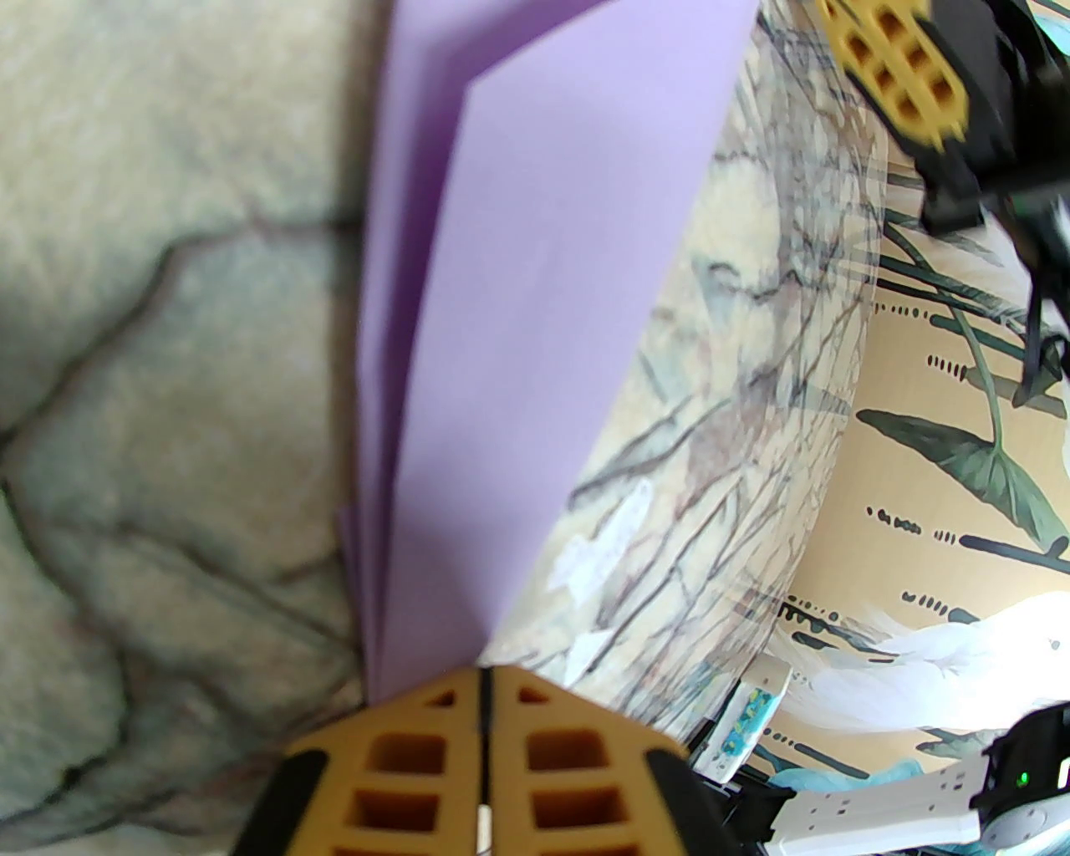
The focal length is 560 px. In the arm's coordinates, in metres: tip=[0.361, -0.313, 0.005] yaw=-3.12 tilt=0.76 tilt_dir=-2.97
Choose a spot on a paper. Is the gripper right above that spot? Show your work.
Paper: at (496, 346)
Where the gripper would land: (455, 669)
Error right in the picture ≈ 0.000 m
Error up in the picture ≈ 0.059 m
Picture right, in the arm's axes = (cos(yaw), sin(yaw)) = (cos(-3.12), sin(-3.12)) = (-1.000, -0.022)
Picture up, in the arm's axes = (-sin(yaw), cos(yaw)) = (0.022, -1.000)
Move = error right * picture right + error up * picture up = 0.000 * (-1.000, -0.022) + 0.059 * (0.022, -1.000) = (0.001, -0.059) m
New position = tip + move = (0.361, -0.313) + (0.001, -0.059) = (0.362, -0.372) m
Length of the move = sqrt(0.001^2 + (-0.059)^2) = 0.059 m
Lined up (within 0.02 m)? 0.059 >= 0.02, so no
